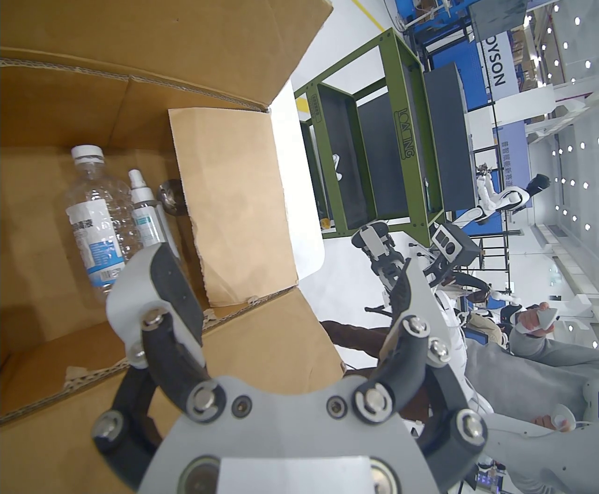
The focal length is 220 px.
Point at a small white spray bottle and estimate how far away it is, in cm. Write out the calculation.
Pixel: (145, 215)
Endpoints: (135, 221), (162, 211)
Size in the image = √((162 - 135)² + (221 - 211)²) = 29 px
Real size ≈ 3.4 cm
Distance from the camera = focal length × real size / size in the image = 220 × 3.4 / 29 = 25.8 cm
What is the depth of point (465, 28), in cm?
337.8
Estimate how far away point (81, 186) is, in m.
0.23
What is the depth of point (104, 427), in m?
0.06
